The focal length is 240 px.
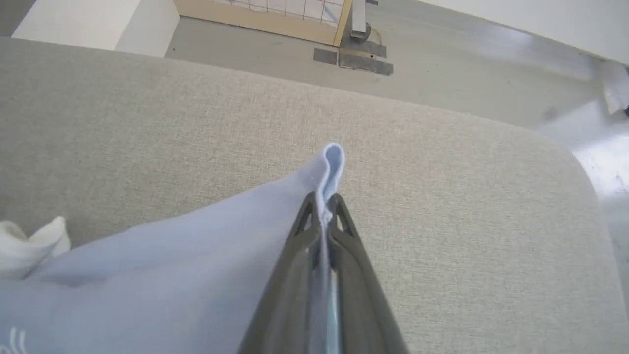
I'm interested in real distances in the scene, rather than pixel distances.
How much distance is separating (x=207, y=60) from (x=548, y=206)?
79.3 centimetres

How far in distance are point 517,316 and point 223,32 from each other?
88.1 centimetres

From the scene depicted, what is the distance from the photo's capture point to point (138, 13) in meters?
0.522

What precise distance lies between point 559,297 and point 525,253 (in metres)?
0.055

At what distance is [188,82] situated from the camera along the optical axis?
0.236 meters

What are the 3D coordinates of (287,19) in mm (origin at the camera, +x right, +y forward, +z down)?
(-76, 679, -447)

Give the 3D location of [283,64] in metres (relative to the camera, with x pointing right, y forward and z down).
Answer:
(-0.090, 0.711, -0.333)

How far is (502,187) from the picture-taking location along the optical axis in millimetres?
254

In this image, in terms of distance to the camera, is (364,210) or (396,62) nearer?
(364,210)

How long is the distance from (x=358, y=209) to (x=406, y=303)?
0.084 metres

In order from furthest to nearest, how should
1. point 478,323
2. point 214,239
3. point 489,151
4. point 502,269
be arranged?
1. point 489,151
2. point 502,269
3. point 478,323
4. point 214,239

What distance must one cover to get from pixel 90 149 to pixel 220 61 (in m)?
0.588

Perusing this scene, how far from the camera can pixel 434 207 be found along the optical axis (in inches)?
9.02

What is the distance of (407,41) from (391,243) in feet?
2.754

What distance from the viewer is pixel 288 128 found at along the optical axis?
0.766 ft

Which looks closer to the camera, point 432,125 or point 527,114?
point 432,125

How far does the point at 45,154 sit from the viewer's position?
7.30 inches

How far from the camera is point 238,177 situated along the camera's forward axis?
0.674ft

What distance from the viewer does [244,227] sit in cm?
16.1

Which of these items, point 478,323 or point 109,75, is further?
point 109,75

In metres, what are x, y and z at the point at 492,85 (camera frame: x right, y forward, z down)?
(0.613, 0.814, -0.314)

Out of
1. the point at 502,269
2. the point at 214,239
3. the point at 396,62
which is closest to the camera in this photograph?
the point at 214,239

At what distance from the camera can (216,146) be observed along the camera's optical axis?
21.2cm
